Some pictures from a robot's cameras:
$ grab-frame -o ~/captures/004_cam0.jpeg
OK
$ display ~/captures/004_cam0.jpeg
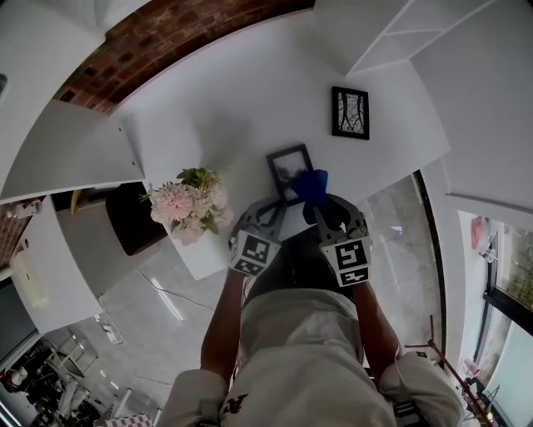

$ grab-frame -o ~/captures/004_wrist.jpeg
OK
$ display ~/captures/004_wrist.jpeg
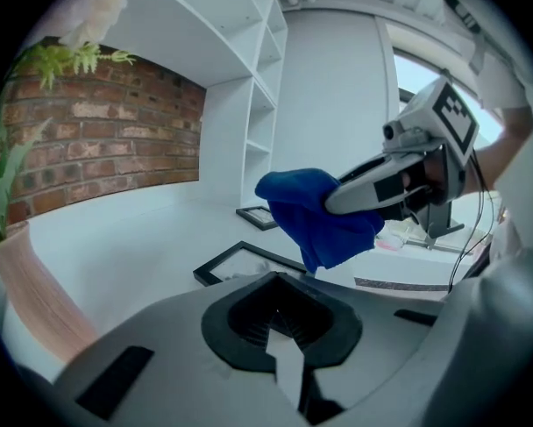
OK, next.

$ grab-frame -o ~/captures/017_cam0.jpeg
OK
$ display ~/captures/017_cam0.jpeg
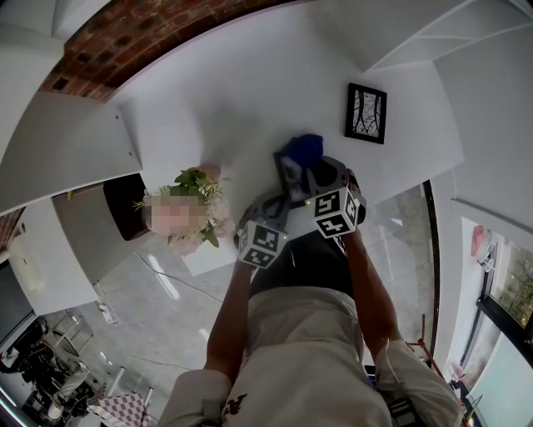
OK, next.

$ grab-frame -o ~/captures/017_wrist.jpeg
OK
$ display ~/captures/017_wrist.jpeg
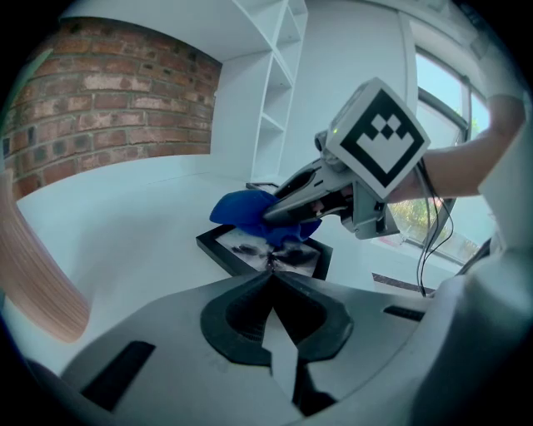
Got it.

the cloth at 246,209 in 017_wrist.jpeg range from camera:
16.5 centimeters
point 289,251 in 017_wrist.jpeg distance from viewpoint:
15.8 centimeters
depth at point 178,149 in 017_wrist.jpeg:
42.7 centimeters
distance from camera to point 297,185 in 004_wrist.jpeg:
11.4 centimeters
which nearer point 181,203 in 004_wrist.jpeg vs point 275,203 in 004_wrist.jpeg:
Point 275,203 in 004_wrist.jpeg
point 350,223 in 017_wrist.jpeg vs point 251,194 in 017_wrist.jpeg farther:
Point 251,194 in 017_wrist.jpeg
